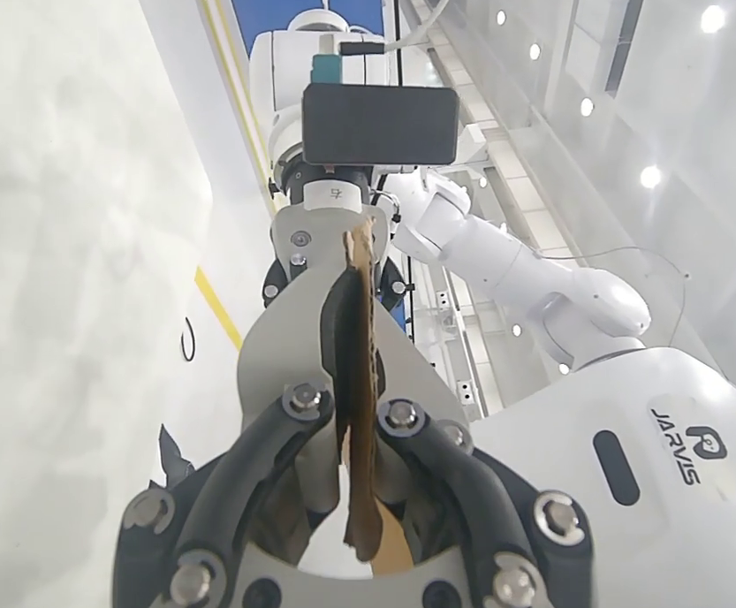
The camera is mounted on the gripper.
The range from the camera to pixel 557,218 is 562 cm.
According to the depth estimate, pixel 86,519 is 30 cm from the camera.
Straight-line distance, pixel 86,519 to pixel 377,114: 35 cm.
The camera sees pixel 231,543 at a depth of 6 cm.
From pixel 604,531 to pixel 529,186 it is 621 cm.
